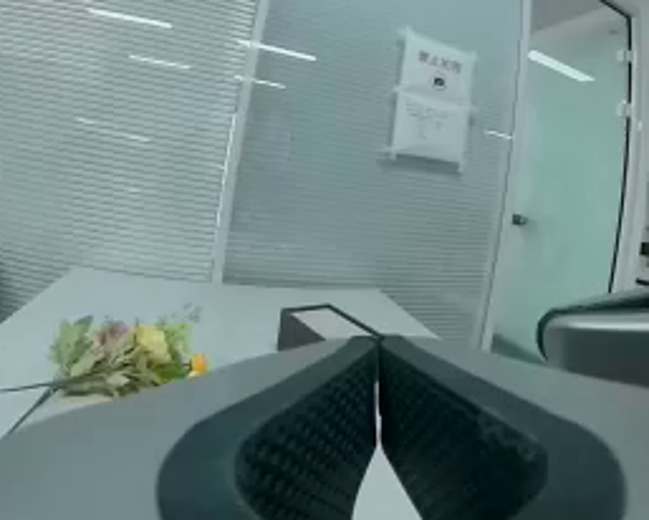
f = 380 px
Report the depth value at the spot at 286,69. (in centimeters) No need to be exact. 114 cm
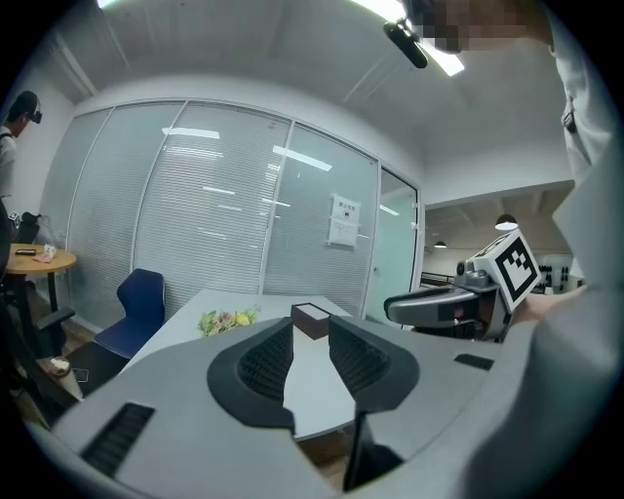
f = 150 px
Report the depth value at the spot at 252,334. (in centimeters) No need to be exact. 8 cm
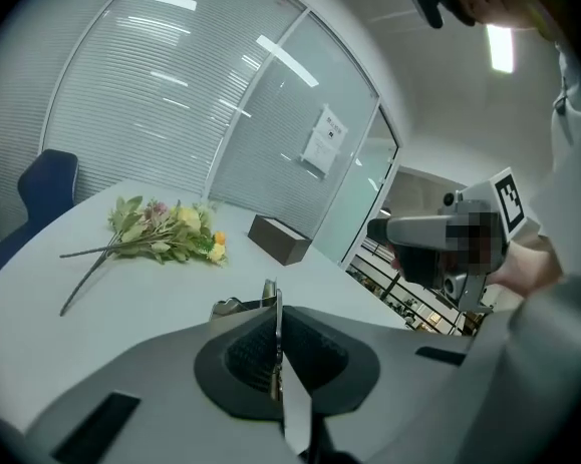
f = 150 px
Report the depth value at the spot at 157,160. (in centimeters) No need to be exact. 57 cm
